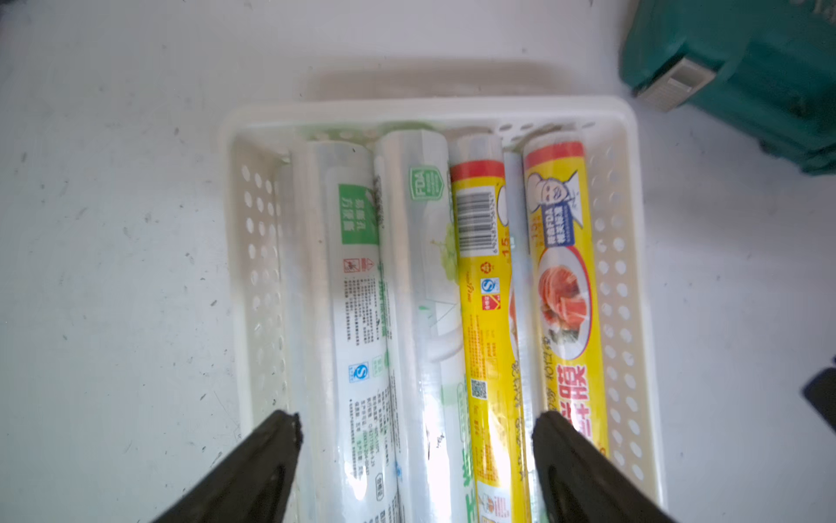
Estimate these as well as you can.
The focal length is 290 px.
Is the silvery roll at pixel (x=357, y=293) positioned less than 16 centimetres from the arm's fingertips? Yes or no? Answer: Yes
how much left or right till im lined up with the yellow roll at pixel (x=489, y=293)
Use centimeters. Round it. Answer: Right: 5 centimetres
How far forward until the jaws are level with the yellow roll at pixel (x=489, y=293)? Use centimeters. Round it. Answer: Approximately 9 centimetres
